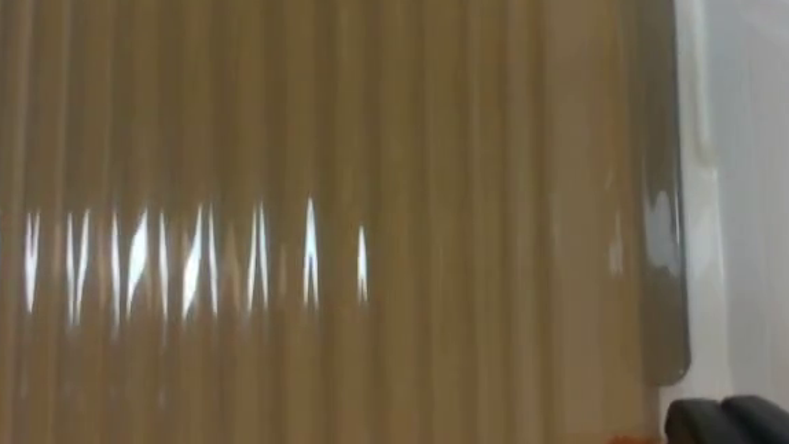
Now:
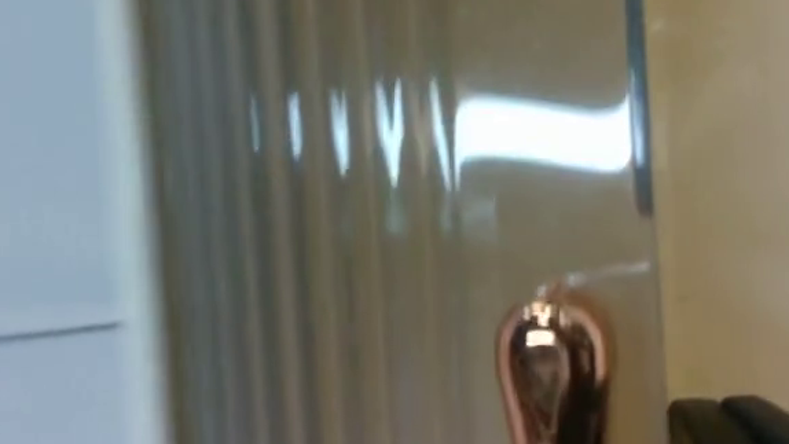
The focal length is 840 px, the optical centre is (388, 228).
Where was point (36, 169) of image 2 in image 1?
out of view
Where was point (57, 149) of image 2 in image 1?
out of view
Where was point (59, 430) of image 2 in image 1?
out of view
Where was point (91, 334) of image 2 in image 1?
out of view
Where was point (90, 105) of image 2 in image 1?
out of view
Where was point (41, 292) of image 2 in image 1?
out of view
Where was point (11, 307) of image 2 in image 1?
out of view
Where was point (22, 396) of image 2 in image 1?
out of view
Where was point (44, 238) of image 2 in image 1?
out of view
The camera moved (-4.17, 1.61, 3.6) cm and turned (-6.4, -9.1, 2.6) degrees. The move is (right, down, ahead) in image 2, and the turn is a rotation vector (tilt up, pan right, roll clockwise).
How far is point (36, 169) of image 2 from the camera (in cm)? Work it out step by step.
Match in image 1: out of view, so can't triangulate
Depth ≈ 41.5 cm
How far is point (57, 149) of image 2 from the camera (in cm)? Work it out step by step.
Match in image 1: out of view, so can't triangulate
Depth ≈ 41.9 cm
